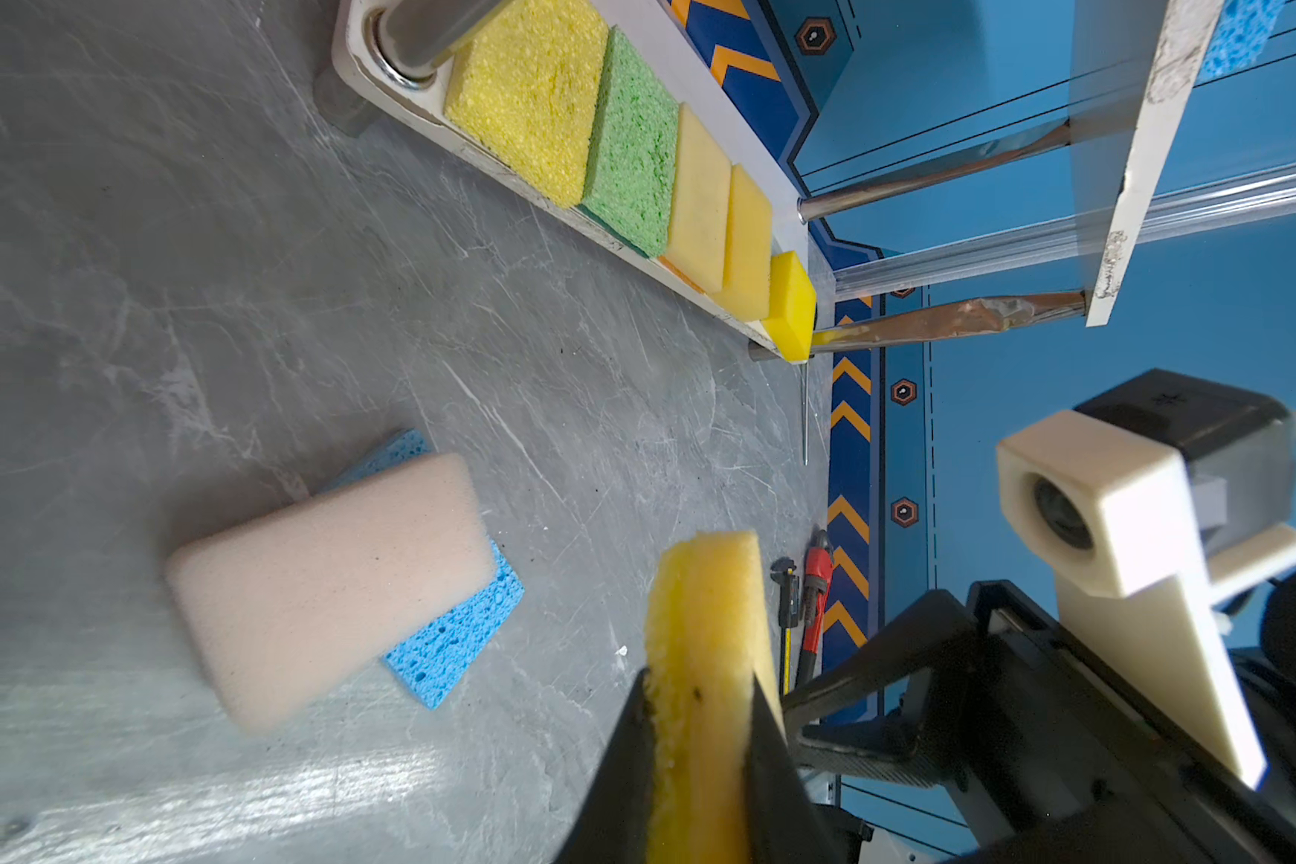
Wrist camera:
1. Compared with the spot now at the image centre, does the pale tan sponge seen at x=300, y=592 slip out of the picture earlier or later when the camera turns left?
later
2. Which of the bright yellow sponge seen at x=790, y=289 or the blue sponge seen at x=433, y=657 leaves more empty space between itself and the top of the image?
the blue sponge
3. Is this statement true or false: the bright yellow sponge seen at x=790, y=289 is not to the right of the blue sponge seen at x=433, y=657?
false
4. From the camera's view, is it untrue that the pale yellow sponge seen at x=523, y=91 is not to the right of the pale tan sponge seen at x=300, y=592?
yes
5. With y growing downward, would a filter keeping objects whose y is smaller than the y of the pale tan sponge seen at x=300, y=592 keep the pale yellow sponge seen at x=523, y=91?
yes
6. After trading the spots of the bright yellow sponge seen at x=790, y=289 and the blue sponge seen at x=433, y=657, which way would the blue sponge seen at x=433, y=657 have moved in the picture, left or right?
right
